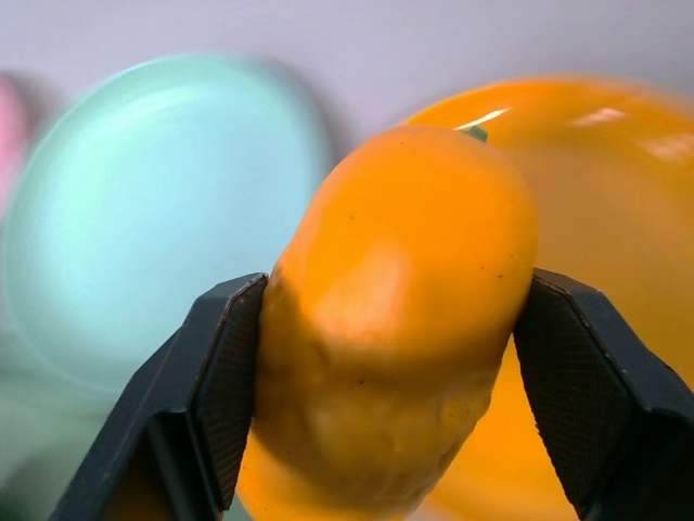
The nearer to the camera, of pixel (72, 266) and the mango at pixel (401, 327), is the mango at pixel (401, 327).
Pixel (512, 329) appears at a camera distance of 85 millimetres.
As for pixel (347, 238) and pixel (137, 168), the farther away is pixel (137, 168).
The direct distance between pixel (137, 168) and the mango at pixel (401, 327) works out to 239 millimetres.
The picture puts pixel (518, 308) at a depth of 83 millimetres.
